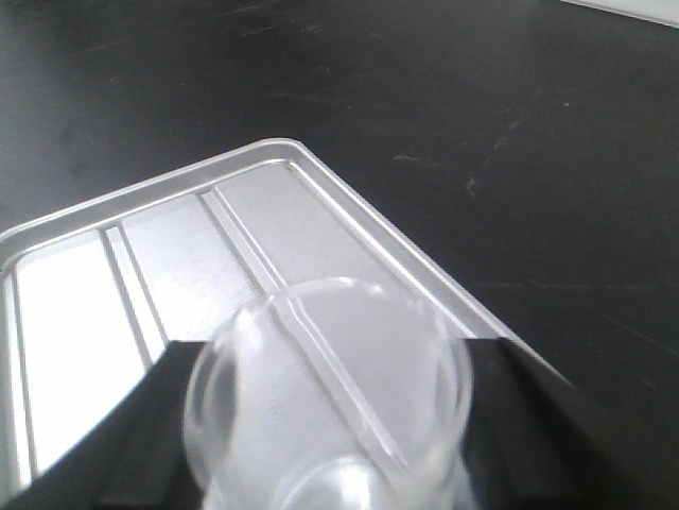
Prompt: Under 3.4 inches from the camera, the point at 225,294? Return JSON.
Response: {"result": false}

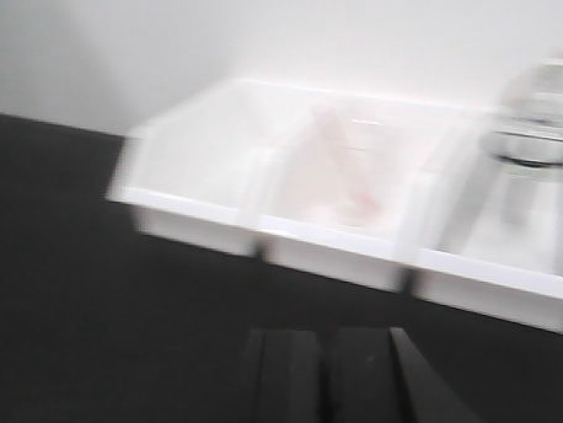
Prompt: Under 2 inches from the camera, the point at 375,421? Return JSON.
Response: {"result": false}

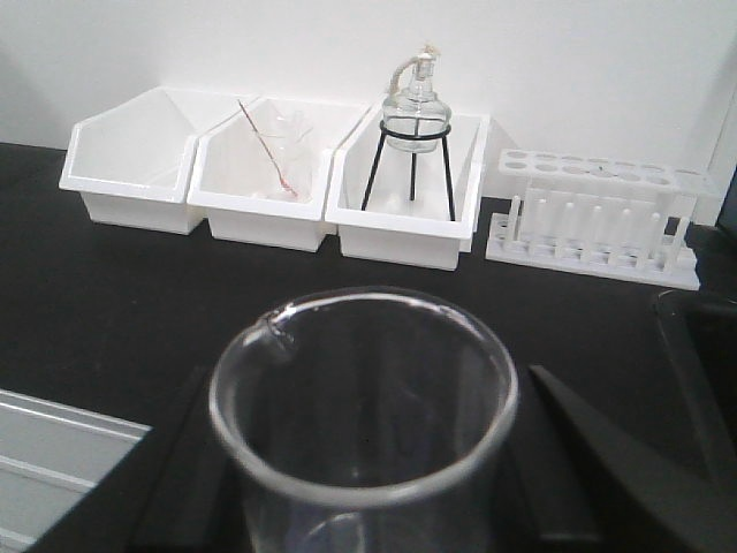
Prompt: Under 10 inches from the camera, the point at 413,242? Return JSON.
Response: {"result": false}

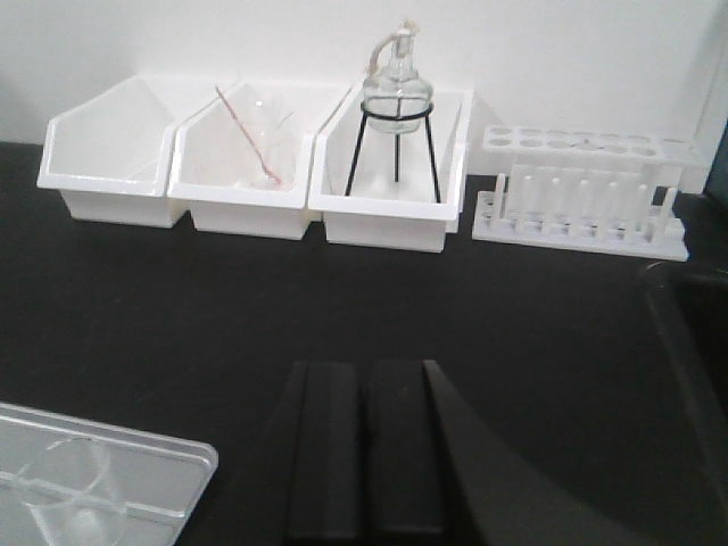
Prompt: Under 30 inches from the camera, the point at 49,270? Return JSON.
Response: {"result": true}

